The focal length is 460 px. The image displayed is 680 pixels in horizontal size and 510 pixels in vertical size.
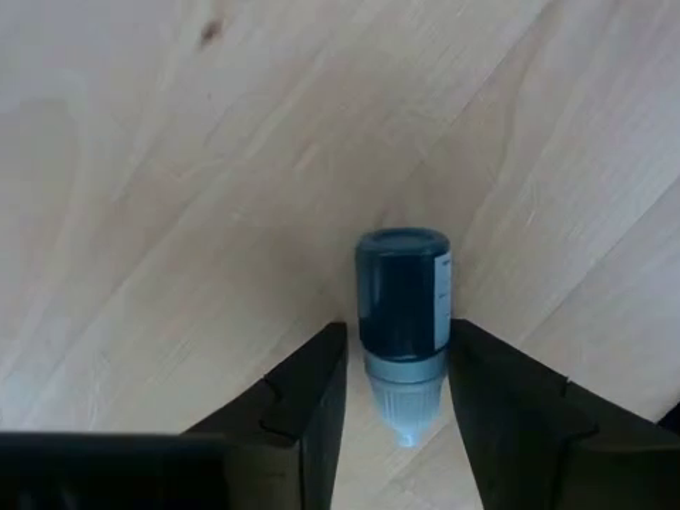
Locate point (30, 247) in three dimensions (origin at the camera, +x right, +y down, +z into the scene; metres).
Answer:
(-0.064, -0.002, 0.094)

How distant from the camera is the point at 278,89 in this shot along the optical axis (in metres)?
0.089

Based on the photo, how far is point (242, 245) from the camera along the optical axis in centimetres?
9.7

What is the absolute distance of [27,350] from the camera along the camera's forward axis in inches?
3.94

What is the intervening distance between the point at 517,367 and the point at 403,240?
31 millimetres

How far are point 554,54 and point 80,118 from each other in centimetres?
9.3

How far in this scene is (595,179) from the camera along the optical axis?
96 millimetres

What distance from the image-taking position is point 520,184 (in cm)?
9.6

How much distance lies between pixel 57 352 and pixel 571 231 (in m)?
0.116

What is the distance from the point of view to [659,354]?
4.27 inches

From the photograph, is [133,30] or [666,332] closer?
[133,30]

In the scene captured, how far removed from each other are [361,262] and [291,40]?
0.145 ft

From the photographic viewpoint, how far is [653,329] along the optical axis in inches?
4.20

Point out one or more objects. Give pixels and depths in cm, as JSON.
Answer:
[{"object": "pale cap", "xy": [407, 398], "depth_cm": 8.8}]

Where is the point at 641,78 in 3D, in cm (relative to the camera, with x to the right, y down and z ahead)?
(6.0, -3.5, 9.1)

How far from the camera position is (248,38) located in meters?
0.086
